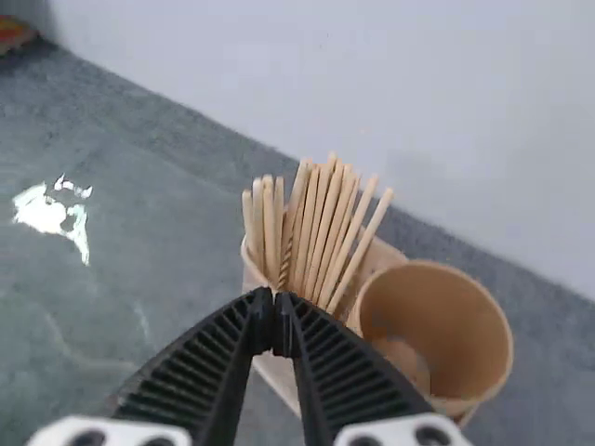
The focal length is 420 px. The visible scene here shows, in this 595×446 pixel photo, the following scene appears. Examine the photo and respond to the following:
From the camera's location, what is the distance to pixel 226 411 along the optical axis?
89mm

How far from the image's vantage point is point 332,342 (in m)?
0.101

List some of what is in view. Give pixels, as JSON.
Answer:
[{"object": "paper cup", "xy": [437, 335]}, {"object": "chopsticks", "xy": [311, 228]}]

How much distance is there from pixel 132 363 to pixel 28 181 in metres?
0.219

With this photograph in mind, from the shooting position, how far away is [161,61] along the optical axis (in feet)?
1.615

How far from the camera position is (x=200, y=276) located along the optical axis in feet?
1.291

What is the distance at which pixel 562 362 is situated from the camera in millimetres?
406

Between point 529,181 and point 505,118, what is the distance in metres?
0.073

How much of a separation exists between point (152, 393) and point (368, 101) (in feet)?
1.238

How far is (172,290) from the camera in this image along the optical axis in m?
0.381

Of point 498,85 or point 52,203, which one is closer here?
point 498,85

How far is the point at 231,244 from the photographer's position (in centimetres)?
41.8

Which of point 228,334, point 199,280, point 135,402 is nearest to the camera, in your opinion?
point 135,402

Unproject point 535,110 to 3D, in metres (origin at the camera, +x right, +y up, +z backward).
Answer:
(0.202, 0.090, -0.352)

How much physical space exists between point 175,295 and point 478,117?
31.5 centimetres

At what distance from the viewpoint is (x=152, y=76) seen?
515 mm

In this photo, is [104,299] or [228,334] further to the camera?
[104,299]

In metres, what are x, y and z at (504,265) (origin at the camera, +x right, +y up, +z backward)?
(0.230, -0.052, -0.462)
